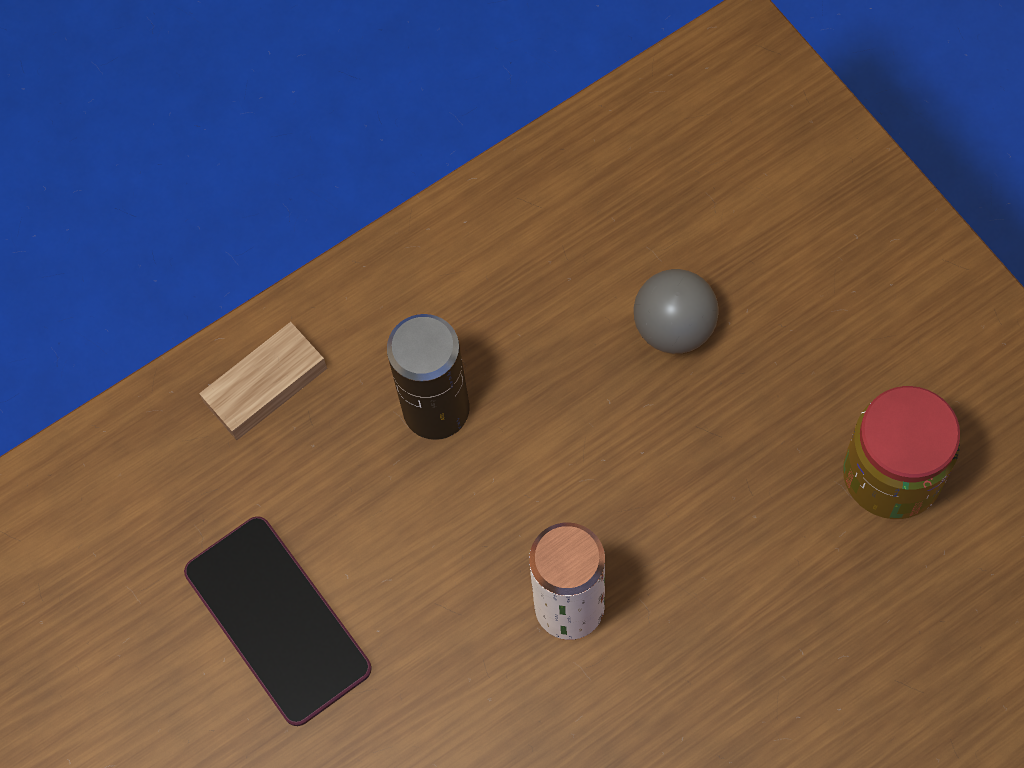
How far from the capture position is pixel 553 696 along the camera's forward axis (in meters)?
1.456

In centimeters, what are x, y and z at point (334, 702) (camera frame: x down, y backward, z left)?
(23.9, -145.9, 13.3)

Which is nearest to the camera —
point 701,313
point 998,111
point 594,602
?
point 594,602

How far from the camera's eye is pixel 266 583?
1.489m

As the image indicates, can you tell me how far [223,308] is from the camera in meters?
2.246

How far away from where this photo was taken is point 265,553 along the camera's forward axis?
149.8cm

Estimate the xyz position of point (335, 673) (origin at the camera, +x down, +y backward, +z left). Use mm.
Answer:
(217, -1461, 133)

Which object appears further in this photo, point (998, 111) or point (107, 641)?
point (998, 111)

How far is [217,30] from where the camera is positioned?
238.4 cm

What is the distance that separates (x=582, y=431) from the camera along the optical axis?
1532mm

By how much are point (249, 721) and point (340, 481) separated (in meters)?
0.199

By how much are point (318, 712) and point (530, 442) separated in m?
0.267

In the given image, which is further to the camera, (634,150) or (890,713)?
(634,150)

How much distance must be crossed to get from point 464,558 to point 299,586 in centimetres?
12.8

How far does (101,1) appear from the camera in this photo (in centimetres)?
240.6

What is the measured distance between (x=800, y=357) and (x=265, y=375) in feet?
1.394

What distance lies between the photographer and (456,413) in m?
1.498
